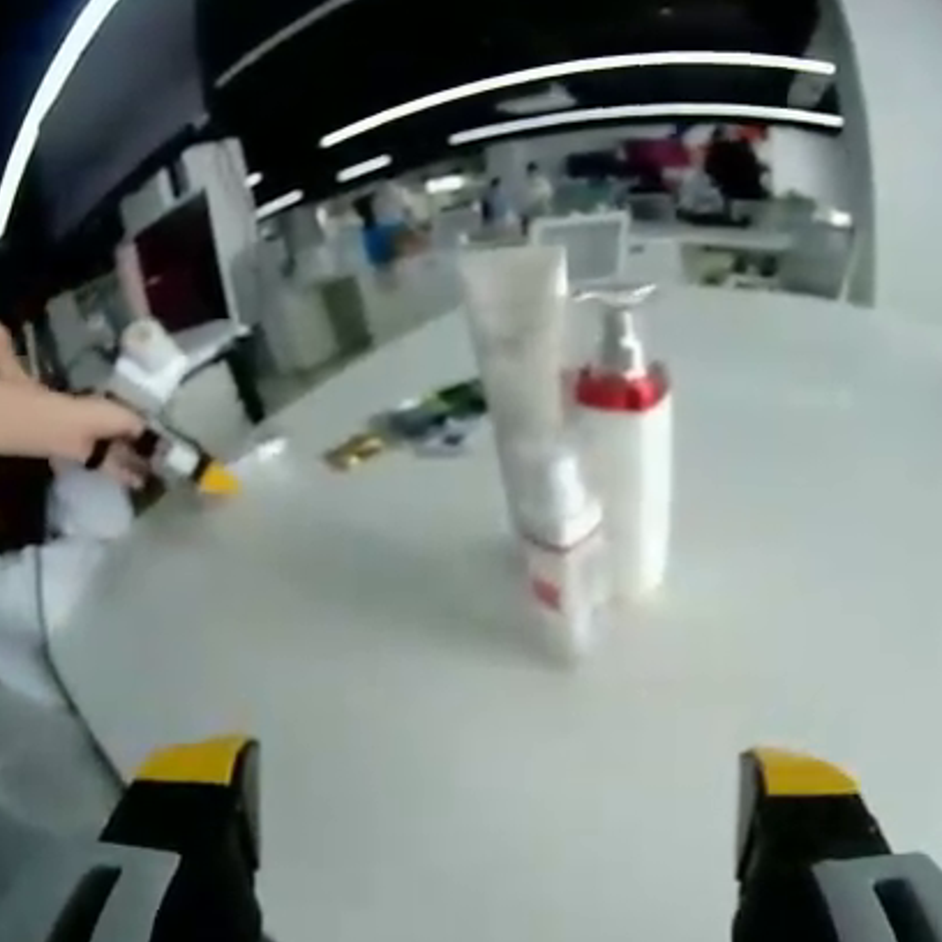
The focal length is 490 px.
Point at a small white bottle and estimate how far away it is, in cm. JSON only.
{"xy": [559, 509], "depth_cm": 18.4}
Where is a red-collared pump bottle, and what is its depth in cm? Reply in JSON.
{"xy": [626, 435], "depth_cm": 19.8}
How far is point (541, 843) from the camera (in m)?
0.168
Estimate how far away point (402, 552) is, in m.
0.340
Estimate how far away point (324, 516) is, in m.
0.401
